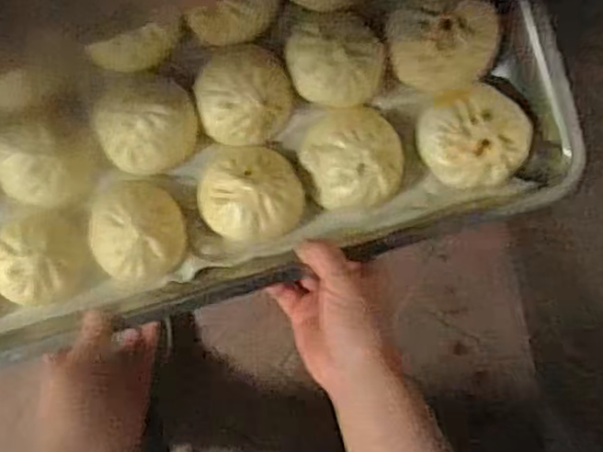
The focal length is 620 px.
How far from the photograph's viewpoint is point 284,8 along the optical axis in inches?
20.03

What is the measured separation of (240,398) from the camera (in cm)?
112.4

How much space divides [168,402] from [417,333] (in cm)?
46.2

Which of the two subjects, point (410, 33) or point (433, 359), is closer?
point (410, 33)

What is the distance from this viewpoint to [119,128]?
478 millimetres

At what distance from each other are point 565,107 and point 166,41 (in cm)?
31.9

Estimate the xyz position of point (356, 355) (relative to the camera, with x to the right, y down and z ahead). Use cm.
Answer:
(3.6, 9.0, 46.0)

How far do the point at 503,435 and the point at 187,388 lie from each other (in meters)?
0.531

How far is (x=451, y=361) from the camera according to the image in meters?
1.126

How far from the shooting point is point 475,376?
111.5 cm

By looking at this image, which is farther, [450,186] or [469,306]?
[469,306]

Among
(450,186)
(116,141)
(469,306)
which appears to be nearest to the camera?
(116,141)

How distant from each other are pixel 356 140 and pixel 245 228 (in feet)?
0.369

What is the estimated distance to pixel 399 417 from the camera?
0.441 metres

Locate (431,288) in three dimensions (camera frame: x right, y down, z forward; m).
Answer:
(0.217, 0.104, 1.134)

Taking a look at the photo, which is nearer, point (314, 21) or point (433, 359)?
point (314, 21)

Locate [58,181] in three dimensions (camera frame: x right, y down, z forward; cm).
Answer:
(-19.8, -3.6, 48.1)

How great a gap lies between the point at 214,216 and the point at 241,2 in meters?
0.173

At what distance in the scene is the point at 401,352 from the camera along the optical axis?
1157mm

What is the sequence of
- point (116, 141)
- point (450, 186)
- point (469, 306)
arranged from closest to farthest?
point (116, 141), point (450, 186), point (469, 306)

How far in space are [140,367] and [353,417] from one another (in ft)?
2.305

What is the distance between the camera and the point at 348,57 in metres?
0.498

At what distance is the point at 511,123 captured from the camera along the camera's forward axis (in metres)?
0.522
